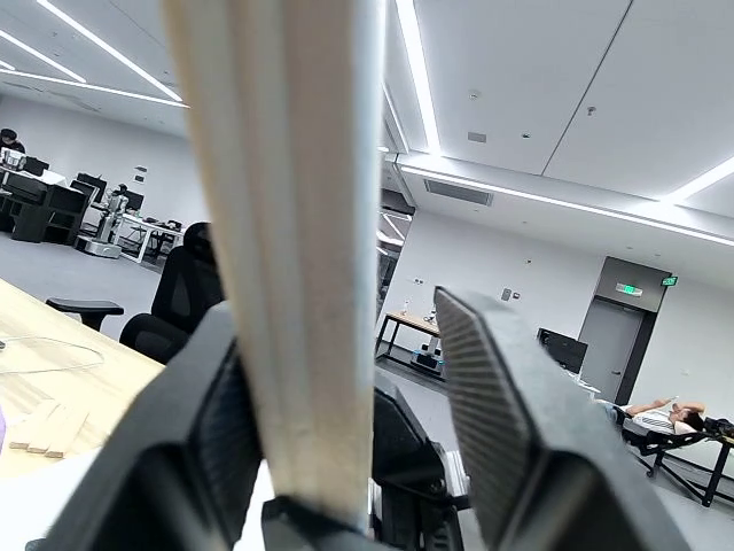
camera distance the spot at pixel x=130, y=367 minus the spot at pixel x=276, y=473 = 0.770 meters
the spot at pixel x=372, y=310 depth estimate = 0.063 meters
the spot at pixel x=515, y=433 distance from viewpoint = 0.054 meters
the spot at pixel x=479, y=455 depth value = 0.067 meters
